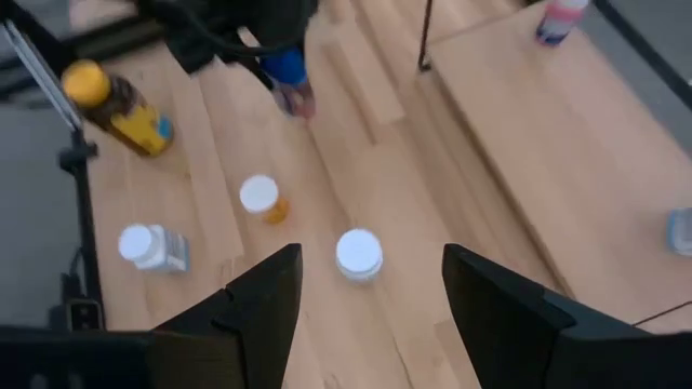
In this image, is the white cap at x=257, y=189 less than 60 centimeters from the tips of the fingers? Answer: yes
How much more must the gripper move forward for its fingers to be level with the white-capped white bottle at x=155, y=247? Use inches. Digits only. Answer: 10.0
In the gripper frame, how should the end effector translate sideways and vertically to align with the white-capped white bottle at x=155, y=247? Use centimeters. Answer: 22.4 to the left and 13.8 down
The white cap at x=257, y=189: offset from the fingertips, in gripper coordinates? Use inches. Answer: 4.4 to the left, 3.2 down and 11.6 forward
